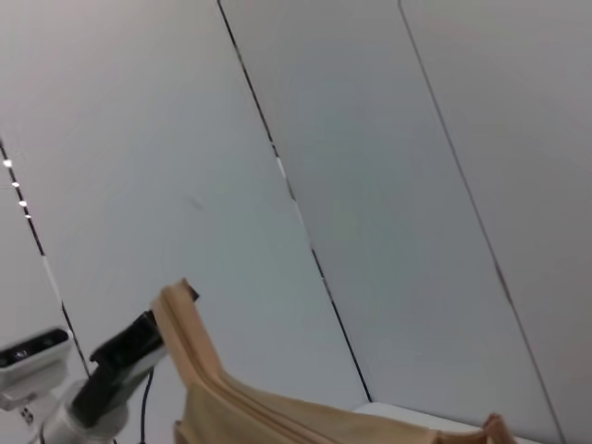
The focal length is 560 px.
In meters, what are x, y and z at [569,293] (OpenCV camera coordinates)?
(0.269, 0.071, 0.570)

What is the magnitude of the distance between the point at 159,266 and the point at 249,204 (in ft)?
0.581

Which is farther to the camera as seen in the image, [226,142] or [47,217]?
[226,142]

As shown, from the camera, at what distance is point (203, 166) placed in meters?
0.912

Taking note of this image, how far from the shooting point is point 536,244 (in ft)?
1.915

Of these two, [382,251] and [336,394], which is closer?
[382,251]

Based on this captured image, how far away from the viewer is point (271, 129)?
0.971m

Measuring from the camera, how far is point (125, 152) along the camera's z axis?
2.858 feet

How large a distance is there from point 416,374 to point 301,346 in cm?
20.2

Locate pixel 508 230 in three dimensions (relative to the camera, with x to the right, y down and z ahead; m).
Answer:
(0.223, 0.008, 0.610)

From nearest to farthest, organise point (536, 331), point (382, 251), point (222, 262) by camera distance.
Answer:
point (536, 331), point (382, 251), point (222, 262)

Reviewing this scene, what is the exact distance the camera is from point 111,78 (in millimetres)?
879

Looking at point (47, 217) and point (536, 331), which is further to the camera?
point (47, 217)

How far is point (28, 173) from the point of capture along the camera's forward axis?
32.16 inches

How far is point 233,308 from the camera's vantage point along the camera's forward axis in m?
0.900

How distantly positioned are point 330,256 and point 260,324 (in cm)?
16.0

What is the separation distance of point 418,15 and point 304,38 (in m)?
0.229

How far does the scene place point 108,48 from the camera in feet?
2.897

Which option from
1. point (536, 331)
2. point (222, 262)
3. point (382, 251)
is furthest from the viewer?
point (222, 262)

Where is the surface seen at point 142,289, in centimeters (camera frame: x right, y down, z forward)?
(-24.2, 10.0, 85.5)

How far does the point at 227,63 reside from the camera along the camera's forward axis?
0.952m

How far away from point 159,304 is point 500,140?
0.390 metres

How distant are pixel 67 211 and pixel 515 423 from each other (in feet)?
2.206
